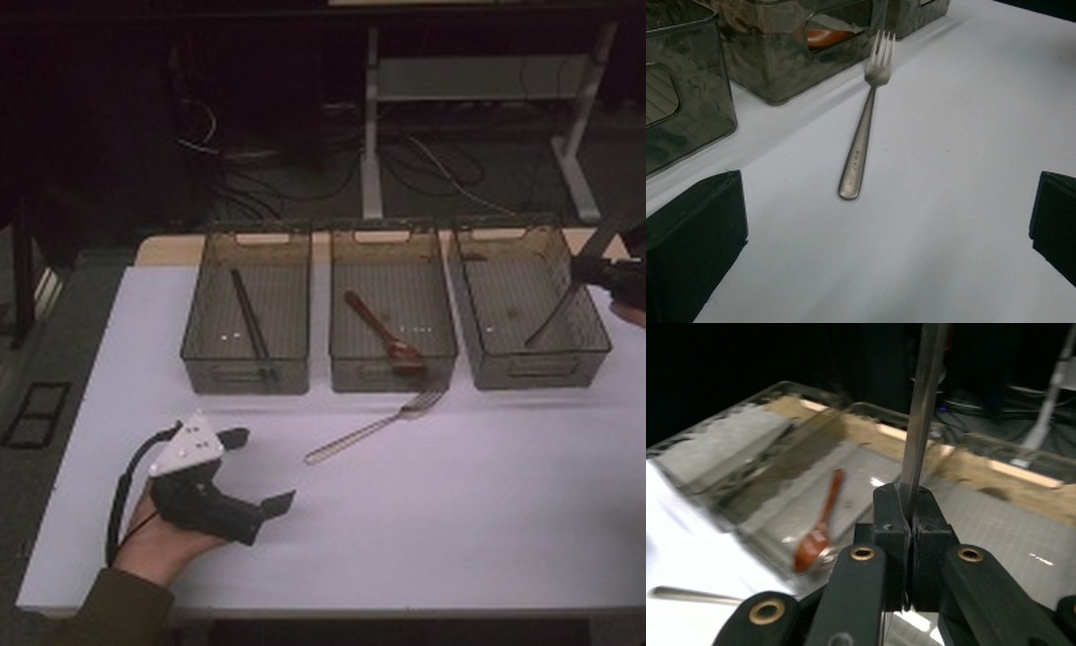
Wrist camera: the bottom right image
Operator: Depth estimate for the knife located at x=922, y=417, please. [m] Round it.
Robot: approx. 0.08 meters
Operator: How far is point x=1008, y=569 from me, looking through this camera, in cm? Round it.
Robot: approx. 30 centimeters
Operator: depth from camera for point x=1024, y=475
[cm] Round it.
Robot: approx. 35 centimeters
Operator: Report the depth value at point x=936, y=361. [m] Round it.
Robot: approx. 0.07 meters
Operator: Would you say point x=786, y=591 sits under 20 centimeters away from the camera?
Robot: no
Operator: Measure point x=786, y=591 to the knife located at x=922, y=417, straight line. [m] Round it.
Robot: approx. 0.29 meters
